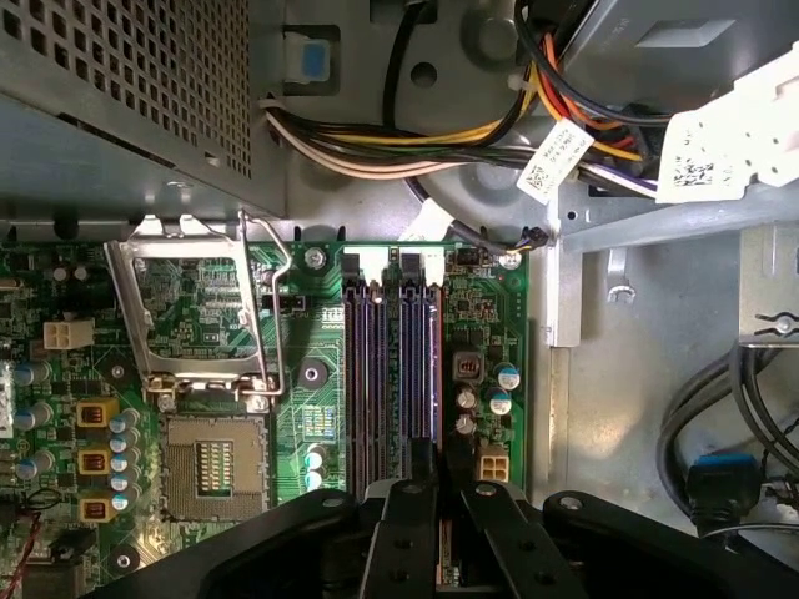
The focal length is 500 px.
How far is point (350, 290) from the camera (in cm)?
16.9
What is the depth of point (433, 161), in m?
0.182
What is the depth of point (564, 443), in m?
0.201
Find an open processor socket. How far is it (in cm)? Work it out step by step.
Position in the image: (214, 468)
Edges: (162, 468), (269, 468)
Apparent size = 269 - 162 = 107 px
Physical size ≈ 4.1 cm
Depth = focal length * physical size / apparent size = 500 * 4.1 / 107 = 19.2 cm
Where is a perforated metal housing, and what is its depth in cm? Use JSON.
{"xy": [125, 76], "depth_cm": 8.7}
